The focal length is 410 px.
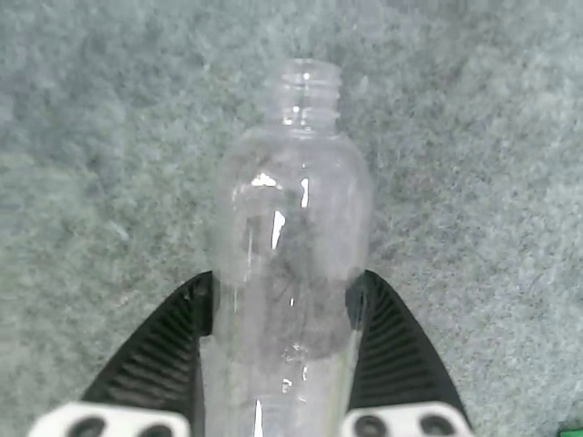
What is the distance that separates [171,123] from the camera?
130mm

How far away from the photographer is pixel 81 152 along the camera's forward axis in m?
0.127

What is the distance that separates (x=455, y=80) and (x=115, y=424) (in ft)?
0.456

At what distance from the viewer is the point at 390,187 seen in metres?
0.148

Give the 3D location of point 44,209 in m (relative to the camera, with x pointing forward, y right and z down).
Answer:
(0.130, -0.080, -0.003)

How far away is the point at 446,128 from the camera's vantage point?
0.479ft

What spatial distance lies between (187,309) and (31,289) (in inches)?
2.50

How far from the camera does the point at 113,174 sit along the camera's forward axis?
0.428 ft

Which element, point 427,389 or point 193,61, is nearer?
point 427,389

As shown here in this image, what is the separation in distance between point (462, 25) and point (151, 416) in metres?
0.143

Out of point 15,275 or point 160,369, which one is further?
point 15,275

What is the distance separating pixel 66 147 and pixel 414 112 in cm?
11.3

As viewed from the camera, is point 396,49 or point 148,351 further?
point 396,49

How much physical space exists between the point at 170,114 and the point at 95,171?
30mm

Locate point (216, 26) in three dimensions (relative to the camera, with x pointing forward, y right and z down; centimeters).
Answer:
(12.5, -2.5, -5.9)

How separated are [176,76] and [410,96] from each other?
0.077 metres

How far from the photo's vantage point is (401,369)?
0.296 ft

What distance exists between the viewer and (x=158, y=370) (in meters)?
0.089

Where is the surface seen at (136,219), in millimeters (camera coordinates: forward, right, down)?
(134, -53, 0)

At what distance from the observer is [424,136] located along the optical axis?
0.145 meters

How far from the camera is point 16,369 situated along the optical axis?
14.1 centimetres
